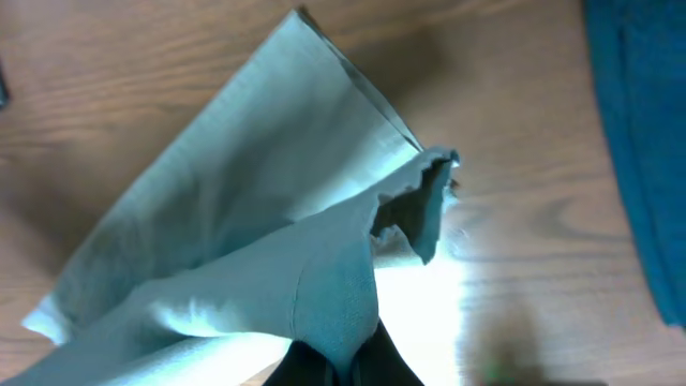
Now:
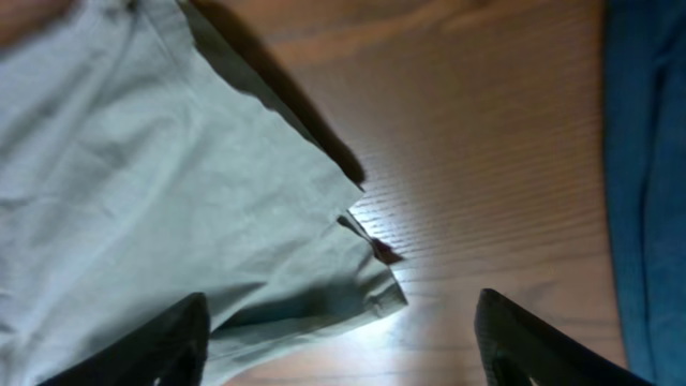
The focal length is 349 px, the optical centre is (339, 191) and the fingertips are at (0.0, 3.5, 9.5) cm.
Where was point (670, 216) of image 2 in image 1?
[653, 135]
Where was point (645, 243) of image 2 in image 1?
[640, 164]
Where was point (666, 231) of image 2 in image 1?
[654, 149]
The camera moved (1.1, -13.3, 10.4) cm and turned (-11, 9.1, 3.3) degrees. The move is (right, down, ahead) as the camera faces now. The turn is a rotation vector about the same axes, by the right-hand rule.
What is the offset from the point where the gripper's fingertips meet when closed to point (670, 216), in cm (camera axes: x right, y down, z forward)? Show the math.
Same point in image 1: (653, 135)
Lens distortion: small
With the camera's turn undone = (653, 135) rotated by (11, -9.1, -3.3) degrees = (572, 59)
Shift in y = 59 − 216 = -157 px
Pixels from centre = 59 − 191 = -132 px
Depth = (focal length × move down − pixels from centre × move ahead) ÷ shift = (349 × (-13.3) − (-132) × 10.4) ÷ (-157) = (-4641.7 − (-1372.8)) ÷ (-157) = -3268.9 ÷ (-157) = 20.8 cm
Right of the camera ≈ 20.0 cm
Down from the camera ≈ 1.5 cm
From the fingertips = (right, down, depth) − fingertips = (20.0, 1.5, 20.8) − (0.0, 3.5, 9.5) = (20.0, -2.0, 11.3) cm
Would closing now pinch that exact spot? no
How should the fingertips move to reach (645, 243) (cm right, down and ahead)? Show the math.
Same point in image 1: (640, 164)
Lens distortion: small
With the camera's turn undone = (640, 164) rotated by (11, -9.1, -3.3) degrees = (559, 87)
Shift in y = 87 − 243 = -156 px
Pixels from centre = 87 − 191 = -104 px
Depth = (focal length × move down − pixels from centre × move ahead) ÷ shift = (349 × (-13.3) − (-104) × 10.4) ÷ (-156) = (-4641.7 − (-1081.6)) ÷ (-156) = -3560.1 ÷ (-156) = 22.8 cm
Right of the camera ≈ 20.3 cm
Down from the camera ≈ 3.5 cm
From the fingertips = (right, down, depth) − fingertips = (20.3, 3.5, 22.8) − (0.0, 3.5, 9.5) = (20.3, 0.0, 13.3) cm
Would closing now pinch that exact spot? no
